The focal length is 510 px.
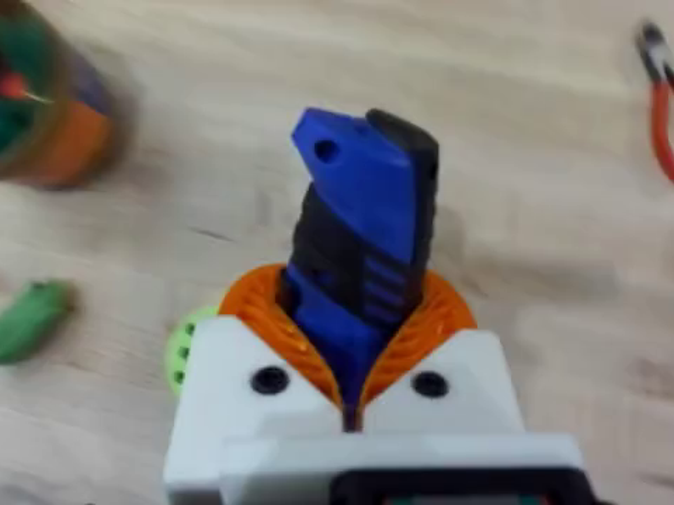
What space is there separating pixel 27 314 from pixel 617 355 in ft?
1.56

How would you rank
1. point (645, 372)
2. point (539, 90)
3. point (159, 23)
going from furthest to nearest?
point (159, 23) > point (539, 90) > point (645, 372)

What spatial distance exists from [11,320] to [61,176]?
0.12 m

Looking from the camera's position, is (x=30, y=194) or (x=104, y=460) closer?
(x=104, y=460)

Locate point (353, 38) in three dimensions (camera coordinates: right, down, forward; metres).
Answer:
(0.014, -0.189, 0.450)

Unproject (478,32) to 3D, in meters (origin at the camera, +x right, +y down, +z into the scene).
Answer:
(0.122, -0.191, 0.442)

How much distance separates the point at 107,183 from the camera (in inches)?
17.92

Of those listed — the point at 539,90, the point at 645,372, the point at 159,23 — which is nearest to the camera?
the point at 645,372

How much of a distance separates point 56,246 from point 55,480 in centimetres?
19.8

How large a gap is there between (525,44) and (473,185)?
0.13 metres

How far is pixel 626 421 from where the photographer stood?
1.321ft

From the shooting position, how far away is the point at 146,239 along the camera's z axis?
1.468 ft

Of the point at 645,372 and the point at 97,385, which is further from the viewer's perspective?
the point at 97,385

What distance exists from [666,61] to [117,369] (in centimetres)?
52.5

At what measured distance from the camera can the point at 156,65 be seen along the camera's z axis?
0.46 metres

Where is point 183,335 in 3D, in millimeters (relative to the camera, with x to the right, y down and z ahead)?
(-124, 67, 415)

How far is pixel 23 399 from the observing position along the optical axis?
0.44m

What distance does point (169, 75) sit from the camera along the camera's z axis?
0.46 m

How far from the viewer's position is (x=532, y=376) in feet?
1.35

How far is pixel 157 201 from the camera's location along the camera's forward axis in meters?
0.45

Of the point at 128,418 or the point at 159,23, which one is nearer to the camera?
the point at 128,418

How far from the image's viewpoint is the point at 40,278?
45.1 centimetres

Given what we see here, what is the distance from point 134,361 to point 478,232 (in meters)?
0.31
